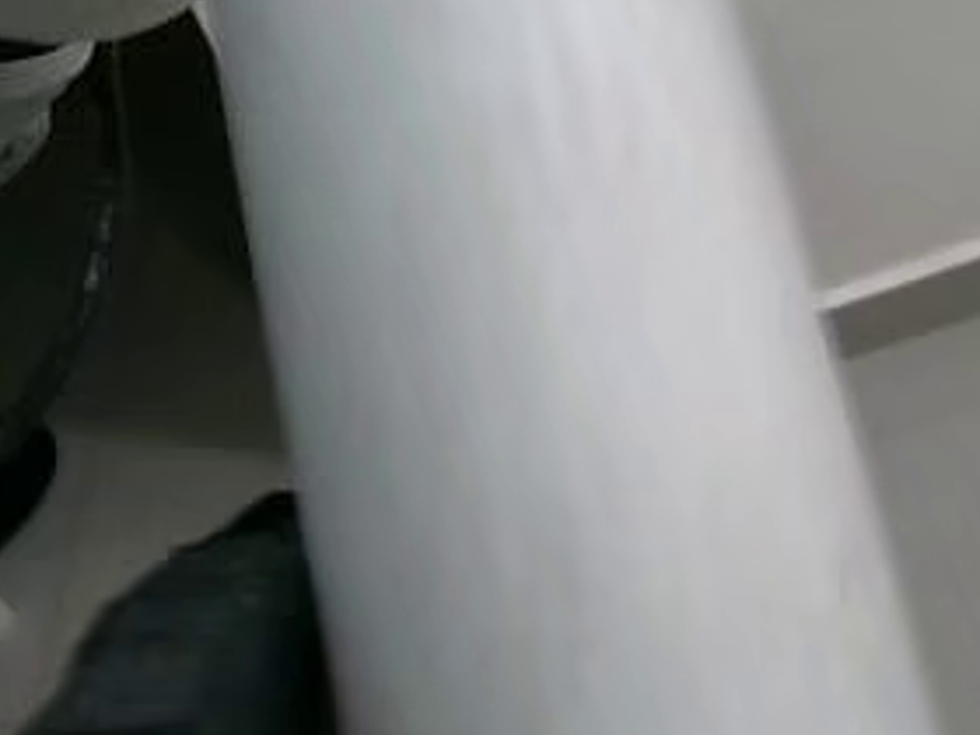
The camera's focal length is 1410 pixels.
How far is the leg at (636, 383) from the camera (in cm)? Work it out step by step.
Physical span ≈ 3.4 cm
Endpoints: (295, 452), (827, 345)
Apparent span = √((827 − 295)² + (452 − 345)²) = 543 px
Distance from the camera = focal length × physical span ÷ apparent span = 1410 × 3.4 ÷ 543 = 8.8 cm
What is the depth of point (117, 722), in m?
0.072
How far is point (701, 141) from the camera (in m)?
0.088
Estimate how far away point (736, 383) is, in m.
0.085
